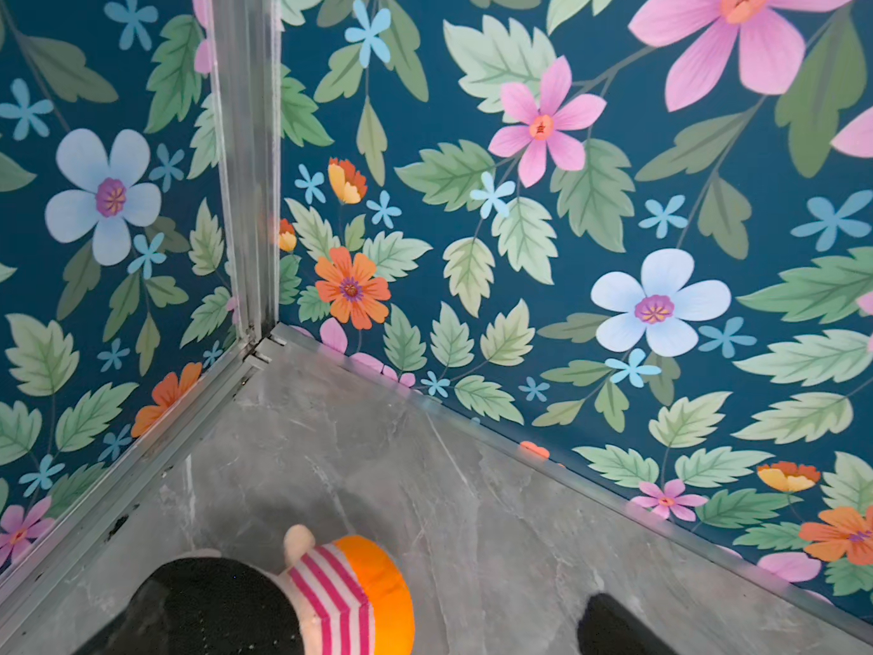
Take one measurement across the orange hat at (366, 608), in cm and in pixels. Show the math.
Real size ~ 6.3 cm
Edge pixels: (320, 621), (411, 596)
Apparent size = sqrt((411 - 320)**2 + (621 - 596)**2) = 94 px
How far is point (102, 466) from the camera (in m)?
0.382
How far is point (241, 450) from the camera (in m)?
0.387
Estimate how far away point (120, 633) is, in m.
0.080
